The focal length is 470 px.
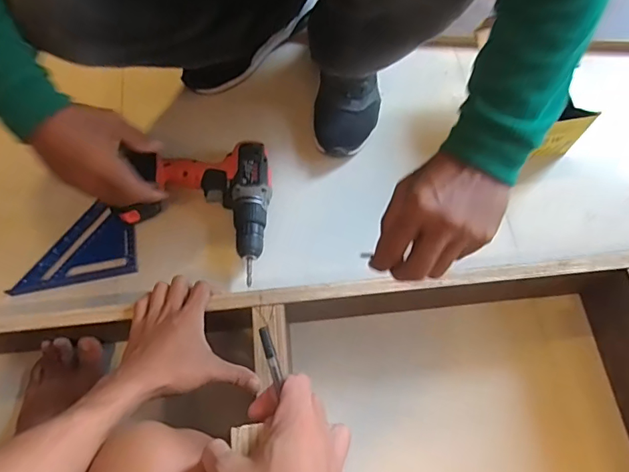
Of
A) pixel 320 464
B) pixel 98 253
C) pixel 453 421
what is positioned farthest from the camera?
pixel 98 253

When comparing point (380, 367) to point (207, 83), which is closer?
point (380, 367)

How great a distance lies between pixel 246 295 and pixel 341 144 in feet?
1.03

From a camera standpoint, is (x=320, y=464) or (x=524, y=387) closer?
(x=320, y=464)

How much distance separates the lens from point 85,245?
2.301 feet

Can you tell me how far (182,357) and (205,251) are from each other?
0.26m

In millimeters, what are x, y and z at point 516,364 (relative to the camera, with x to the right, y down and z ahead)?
(275, 174, 643)

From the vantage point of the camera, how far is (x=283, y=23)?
0.77 m

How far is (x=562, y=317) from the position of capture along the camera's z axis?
67.7 cm

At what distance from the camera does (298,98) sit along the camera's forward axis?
80.5 cm

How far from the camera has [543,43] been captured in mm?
365

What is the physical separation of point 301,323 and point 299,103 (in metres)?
0.38

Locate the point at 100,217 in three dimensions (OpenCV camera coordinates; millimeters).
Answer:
(-328, -28, 715)

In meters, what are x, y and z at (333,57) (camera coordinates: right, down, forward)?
(0.027, -0.258, 0.679)

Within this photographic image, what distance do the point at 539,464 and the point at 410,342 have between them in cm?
21.8

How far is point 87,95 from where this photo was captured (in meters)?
0.75

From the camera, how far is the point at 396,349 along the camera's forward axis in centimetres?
64.8

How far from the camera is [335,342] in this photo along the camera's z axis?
2.153 ft

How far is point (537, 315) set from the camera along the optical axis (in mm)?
677

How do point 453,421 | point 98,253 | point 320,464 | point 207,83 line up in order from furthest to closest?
point 207,83 > point 98,253 > point 453,421 > point 320,464

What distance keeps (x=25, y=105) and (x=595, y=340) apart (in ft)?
2.52

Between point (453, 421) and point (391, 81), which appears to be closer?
point (453, 421)

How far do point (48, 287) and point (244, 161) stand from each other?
0.34 m
